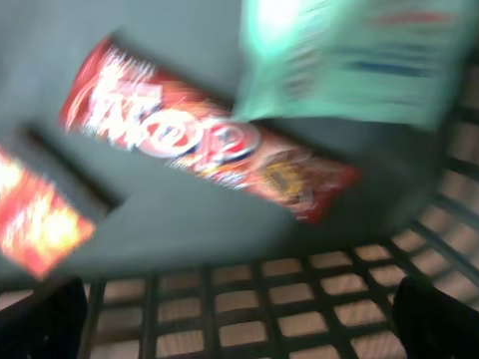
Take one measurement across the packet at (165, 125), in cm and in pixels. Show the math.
Actual size ≈ 17.5 cm
Opposite edges: (77, 78), (324, 209)
Apparent size = sqrt((324 - 77)^2 + (209 - 78)^2) = 280 px
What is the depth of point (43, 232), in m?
0.185
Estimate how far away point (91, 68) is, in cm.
17.0
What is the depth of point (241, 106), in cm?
18.7
